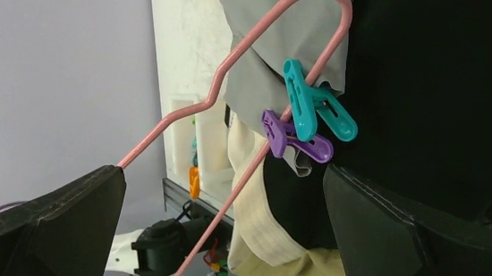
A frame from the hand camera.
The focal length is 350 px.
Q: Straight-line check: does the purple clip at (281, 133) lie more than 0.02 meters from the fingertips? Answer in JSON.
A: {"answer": true}
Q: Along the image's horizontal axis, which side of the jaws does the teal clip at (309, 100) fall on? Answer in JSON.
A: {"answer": "right"}
